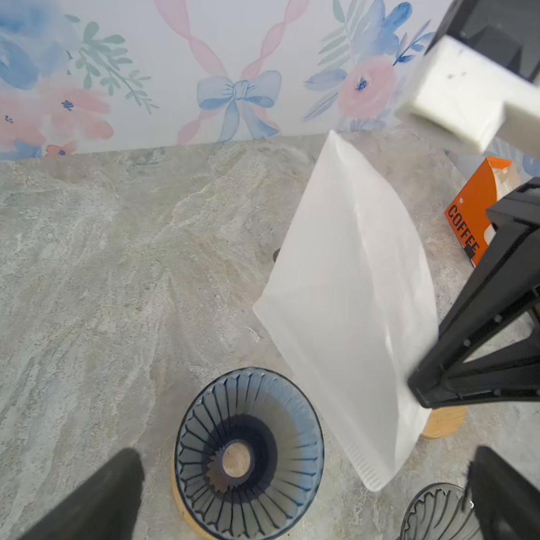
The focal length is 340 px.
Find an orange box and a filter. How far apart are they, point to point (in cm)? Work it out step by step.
Orange box: at (493, 179), depth ~ 55.8 cm
Filter: at (249, 455), depth ~ 26.8 cm
Difference in the image plane ~ 45.0 cm
Depth difference = 55.8 - 26.8 = 29.0 cm
Distance = sqrt(difference in the image plane**2 + depth difference**2) = sqrt(45.0**2 + 29.0**2) = 53.5 cm
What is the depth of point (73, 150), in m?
0.483
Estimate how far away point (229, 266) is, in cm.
45.8
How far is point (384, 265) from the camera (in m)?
0.141
